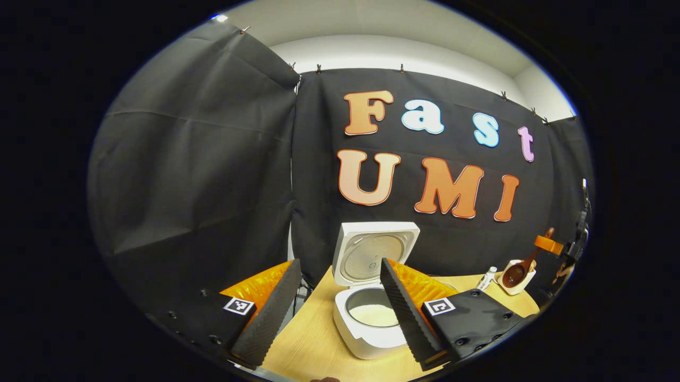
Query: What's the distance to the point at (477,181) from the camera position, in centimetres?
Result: Estimated at 65.2 cm.
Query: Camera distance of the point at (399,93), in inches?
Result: Roughly 29.2 in from the viewpoint.
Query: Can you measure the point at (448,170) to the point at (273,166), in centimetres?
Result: Looks like 86.2 cm.
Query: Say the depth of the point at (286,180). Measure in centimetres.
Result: The point at (286,180) sits about 90.3 cm away.
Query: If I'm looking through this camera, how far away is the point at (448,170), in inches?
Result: Close to 27.6 in.
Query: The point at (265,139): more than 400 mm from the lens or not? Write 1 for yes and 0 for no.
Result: 1
